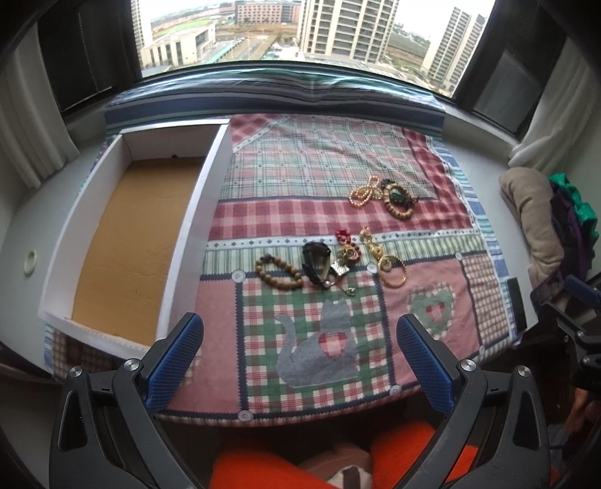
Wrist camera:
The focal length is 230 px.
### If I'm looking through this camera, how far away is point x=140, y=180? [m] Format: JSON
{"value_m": 0.454}

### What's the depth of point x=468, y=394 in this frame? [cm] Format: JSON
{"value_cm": 5.1}

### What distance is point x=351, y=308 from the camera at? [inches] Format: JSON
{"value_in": 15.0}

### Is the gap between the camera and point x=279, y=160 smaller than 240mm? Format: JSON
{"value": false}

